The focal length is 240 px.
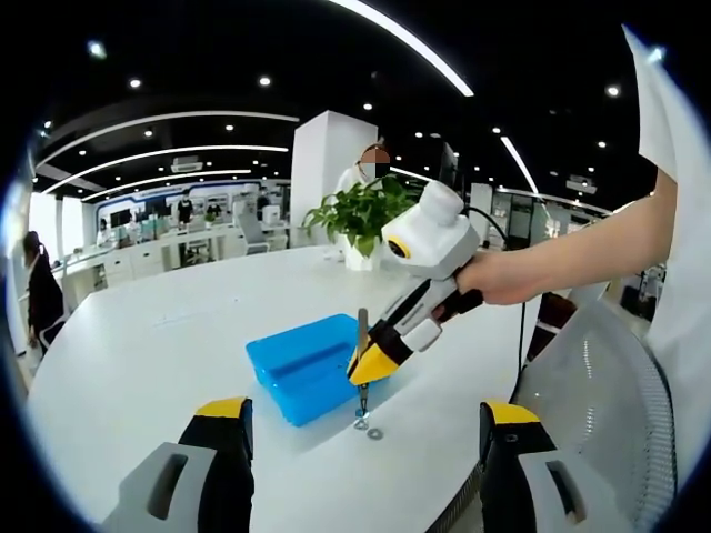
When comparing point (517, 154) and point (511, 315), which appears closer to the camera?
point (511, 315)

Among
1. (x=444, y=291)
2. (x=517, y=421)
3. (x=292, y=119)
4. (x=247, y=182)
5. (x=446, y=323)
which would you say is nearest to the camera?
(x=517, y=421)

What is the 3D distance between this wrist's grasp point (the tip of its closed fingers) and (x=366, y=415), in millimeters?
152

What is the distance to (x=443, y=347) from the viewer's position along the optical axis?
15.19 inches

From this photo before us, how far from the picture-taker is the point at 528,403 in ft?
0.73

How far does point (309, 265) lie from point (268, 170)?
4758mm

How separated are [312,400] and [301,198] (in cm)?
319.7

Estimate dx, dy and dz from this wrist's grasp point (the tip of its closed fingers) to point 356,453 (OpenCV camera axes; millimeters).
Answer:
(-16, 104, 75)

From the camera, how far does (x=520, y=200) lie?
439.0 cm

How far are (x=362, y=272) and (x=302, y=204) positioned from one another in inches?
101.56

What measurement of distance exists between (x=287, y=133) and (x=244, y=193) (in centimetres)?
173.8

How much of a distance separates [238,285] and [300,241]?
2545 millimetres

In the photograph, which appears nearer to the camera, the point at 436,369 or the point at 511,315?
the point at 436,369

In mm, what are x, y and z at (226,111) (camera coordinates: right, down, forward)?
(-2072, -2572, 2186)

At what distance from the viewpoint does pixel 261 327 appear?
16.49 inches

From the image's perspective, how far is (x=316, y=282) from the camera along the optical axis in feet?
2.26

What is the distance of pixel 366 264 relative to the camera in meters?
0.82

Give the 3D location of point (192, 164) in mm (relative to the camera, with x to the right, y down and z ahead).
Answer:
(-3582, -2520, 3260)

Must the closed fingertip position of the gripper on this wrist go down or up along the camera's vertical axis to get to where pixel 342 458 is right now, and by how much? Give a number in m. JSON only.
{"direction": "down", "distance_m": 0.106}

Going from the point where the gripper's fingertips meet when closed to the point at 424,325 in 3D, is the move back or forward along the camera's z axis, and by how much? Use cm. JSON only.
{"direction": "forward", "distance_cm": 7.8}

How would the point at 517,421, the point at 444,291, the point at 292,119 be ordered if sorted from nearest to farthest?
the point at 517,421
the point at 444,291
the point at 292,119

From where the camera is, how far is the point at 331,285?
2.172ft

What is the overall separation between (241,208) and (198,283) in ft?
7.27

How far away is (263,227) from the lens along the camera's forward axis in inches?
107.80

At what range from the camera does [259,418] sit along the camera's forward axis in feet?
0.71

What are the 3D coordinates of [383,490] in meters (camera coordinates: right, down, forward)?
(0.013, 0.177, 0.150)

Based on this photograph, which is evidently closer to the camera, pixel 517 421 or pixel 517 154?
pixel 517 421
